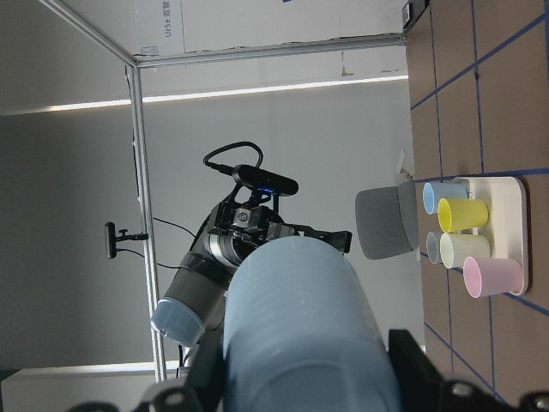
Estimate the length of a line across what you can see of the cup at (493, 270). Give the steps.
Real span ≈ 6.5 cm
Opposite edges: (493, 258), (493, 294)
Span in pixels = 294 - 258 = 36 px
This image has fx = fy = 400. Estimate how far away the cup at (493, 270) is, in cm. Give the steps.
Depth = focal length * real span / span in pixels = 400 * 6.5 / 36 = 72.2 cm
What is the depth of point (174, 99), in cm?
256.6
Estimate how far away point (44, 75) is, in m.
2.559
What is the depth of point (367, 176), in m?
2.500
